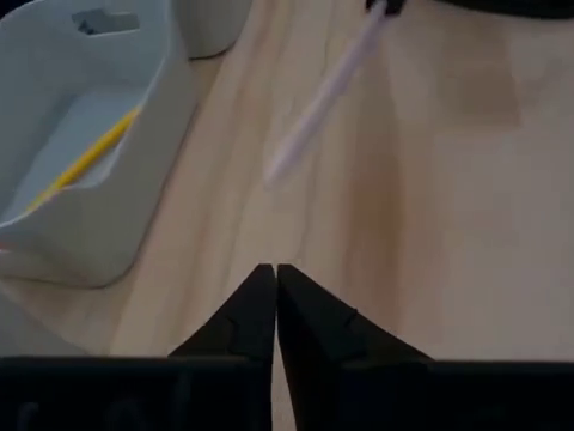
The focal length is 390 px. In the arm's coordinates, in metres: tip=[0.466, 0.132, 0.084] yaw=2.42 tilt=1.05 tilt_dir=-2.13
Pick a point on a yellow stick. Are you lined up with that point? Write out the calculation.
Yellow stick: at (107, 141)
Where the gripper would land, going straight down: (319, 377)
Gap right in the picture ≈ -0.135 m
Gap up in the picture ≈ 0.172 m
Picture right, in the arm's axes = (cos(yaw), sin(yaw)) = (cos(2.42), sin(2.42)) = (-0.751, 0.661)
Picture up, in the arm's axes = (-sin(yaw), cos(yaw)) = (-0.661, -0.751)
Move = gap right * picture right + gap up * picture up = -0.135 * (-0.751, 0.661) + 0.172 * (-0.661, -0.751) = (-0.012, -0.218) m
New position = tip + move = (0.466, 0.132) + (-0.012, -0.218) = (0.454, -0.086) m
Length of the move = sqrt((-0.012)^2 + (-0.218)^2) = 0.218 m
Lined up (within 0.02 m)? 0.218 >= 0.02, so no
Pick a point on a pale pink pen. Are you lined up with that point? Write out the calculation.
Pale pink pen: at (287, 149)
Where the gripper would land, going straight down: (319, 377)
Gap right in the picture ≈ -0.003 m
Gap up in the picture ≈ 0.143 m
Picture right, in the arm's axes = (cos(yaw), sin(yaw)) = (cos(2.42), sin(2.42)) = (-0.751, 0.661)
Picture up, in the arm's axes = (-sin(yaw), cos(yaw)) = (-0.661, -0.751)
Move = gap right * picture right + gap up * picture up = -0.003 * (-0.751, 0.661) + 0.143 * (-0.661, -0.751) = (-0.092, -0.109) m
New position = tip + move = (0.466, 0.132) + (-0.092, -0.109) = (0.374, 0.023) m
Length of the move = sqrt((-0.092)^2 + (-0.109)^2) = 0.143 m
Lined up (within 0.02 m)? 0.143 >= 0.02, so no
